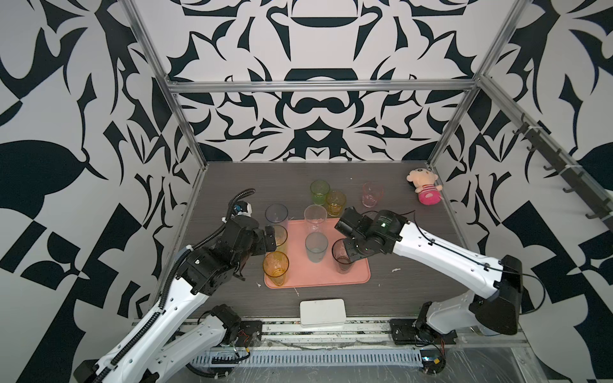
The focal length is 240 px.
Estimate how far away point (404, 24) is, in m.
0.81
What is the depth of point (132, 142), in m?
0.79
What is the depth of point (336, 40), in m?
0.84
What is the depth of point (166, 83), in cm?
93.0
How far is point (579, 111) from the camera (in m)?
0.61
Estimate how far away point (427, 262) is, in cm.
48.4
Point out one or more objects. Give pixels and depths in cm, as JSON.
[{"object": "amber tall glass", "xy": [278, 262], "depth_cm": 79.1}, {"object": "blue-purple glass", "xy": [276, 213], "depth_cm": 88.0}, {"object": "green small glass", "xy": [320, 190], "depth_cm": 108.9}, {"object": "pink plush doll", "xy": [424, 181], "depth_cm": 107.9}, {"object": "white box", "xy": [325, 312], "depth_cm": 75.2}, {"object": "white cable duct", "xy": [343, 357], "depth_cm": 71.8}]
